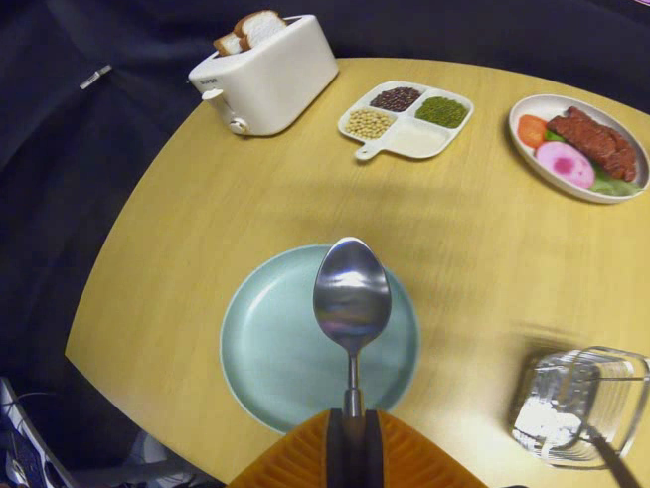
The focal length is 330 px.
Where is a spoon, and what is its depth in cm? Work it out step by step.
Location: (351, 298)
Edge pixels: (320, 327), (384, 327)
Span in pixels = 384 - 320 = 64 px
True span ≈ 3.1 cm
Depth = focal length · true span / span in pixels = 330 · 3.1 / 64 = 16.0 cm
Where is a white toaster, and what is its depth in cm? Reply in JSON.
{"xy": [262, 77], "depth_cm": 33.3}
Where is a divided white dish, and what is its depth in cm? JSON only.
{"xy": [407, 120], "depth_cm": 37.7}
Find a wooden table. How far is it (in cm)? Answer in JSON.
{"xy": [468, 245], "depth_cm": 32.1}
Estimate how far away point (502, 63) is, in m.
0.414
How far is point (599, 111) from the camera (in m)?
0.297
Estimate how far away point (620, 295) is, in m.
0.259
